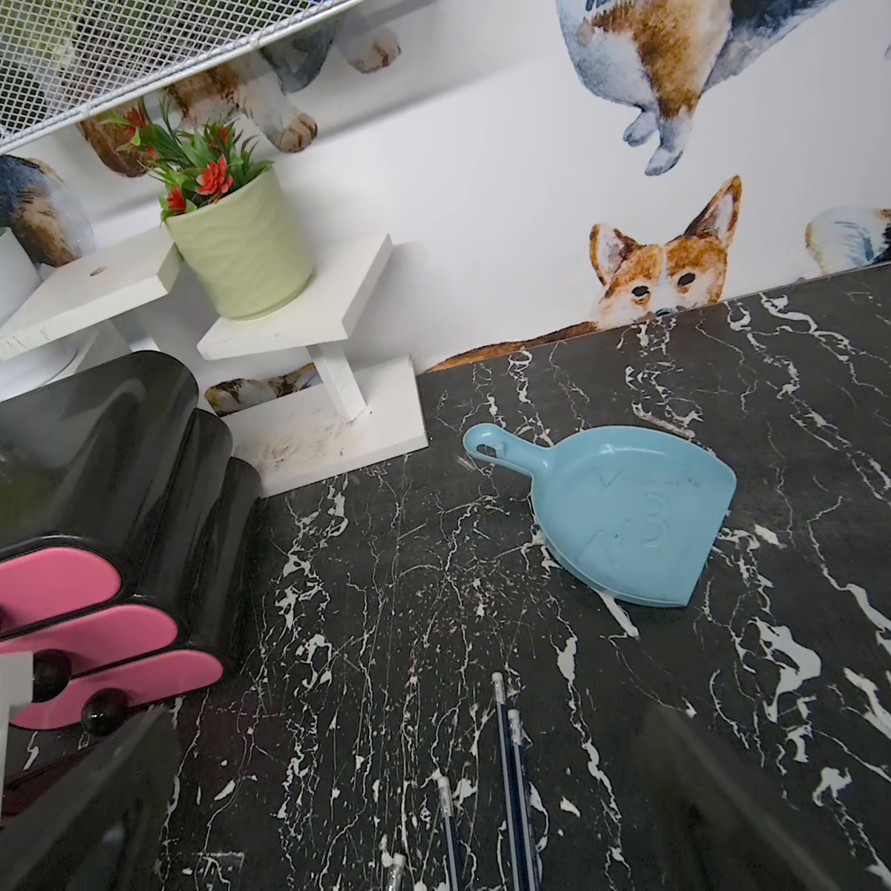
Query: From fingertips to the light blue plastic dustpan, what's the distance? (Unit: mm) Just the number.
Result: 347
